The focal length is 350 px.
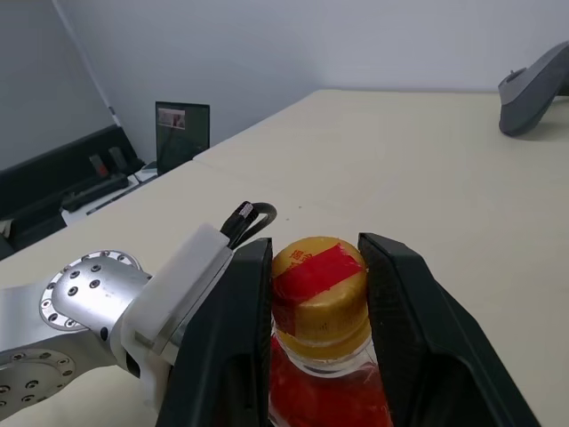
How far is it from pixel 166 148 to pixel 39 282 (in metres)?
0.909

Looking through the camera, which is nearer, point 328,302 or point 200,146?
point 328,302

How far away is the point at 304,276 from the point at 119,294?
0.137 metres

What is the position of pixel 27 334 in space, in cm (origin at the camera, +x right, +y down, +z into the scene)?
(-13.1, 6.2, 17.9)

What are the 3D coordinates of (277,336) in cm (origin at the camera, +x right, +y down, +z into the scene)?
(-0.1, 3.5, 10.0)

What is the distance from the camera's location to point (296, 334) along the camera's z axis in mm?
90

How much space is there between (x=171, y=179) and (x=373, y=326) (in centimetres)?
62.0

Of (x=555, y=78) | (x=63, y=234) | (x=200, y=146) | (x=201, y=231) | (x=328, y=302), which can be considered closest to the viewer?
(x=328, y=302)

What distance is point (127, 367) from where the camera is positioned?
185 millimetres

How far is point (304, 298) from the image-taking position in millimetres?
84

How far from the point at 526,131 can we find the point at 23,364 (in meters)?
0.549

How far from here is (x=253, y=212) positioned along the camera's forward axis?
17.9 centimetres

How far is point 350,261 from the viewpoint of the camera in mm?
91

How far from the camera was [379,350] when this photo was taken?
80mm

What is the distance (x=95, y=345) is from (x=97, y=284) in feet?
0.108

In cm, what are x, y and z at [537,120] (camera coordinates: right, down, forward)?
(31.6, -11.5, 42.9)

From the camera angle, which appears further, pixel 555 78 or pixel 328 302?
pixel 555 78

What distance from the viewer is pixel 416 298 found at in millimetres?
65

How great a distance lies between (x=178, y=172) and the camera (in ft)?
2.223

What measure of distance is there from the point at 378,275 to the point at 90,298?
0.547 ft

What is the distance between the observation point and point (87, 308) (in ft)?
0.604

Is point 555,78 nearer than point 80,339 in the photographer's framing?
No

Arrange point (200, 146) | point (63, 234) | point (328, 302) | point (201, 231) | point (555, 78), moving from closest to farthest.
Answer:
point (328, 302), point (201, 231), point (555, 78), point (63, 234), point (200, 146)
